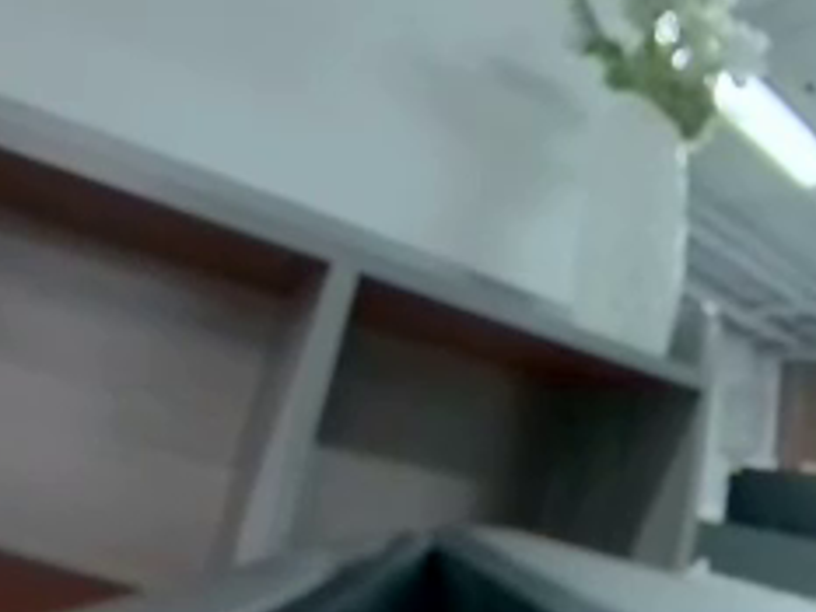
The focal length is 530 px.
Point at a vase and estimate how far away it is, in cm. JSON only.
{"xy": [625, 288], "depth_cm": 32.4}
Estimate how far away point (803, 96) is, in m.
2.003
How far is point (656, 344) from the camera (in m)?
0.319
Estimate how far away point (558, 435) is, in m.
0.419
